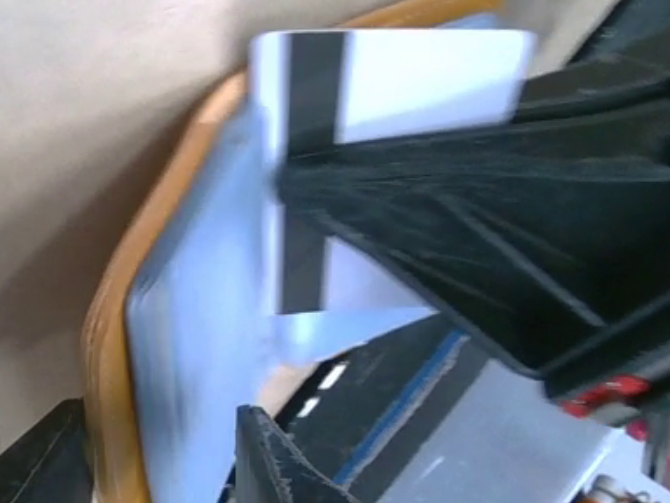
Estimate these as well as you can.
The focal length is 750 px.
Between the spot at pixel <494, 484> and the spot at pixel <42, 23>, the one that comes first in depth is the spot at pixel <42, 23>.
The camera is separated from the spot at pixel <632, 102> by 16.6 cm.
The camera is separated from the spot at pixel <299, 135> by 17.0 cm.
The segment joining the spot at pixel <299, 135> and the spot at pixel <42, 23> has a length of 6.4 cm.
